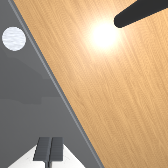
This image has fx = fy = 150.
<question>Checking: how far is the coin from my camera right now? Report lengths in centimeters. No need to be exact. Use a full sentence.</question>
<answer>The coin has a depth from the camera of 17 centimeters.</answer>
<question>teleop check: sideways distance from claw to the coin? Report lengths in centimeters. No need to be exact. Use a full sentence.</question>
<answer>The side-to-side move that centers the gripper on the coin is 5 centimeters left.</answer>
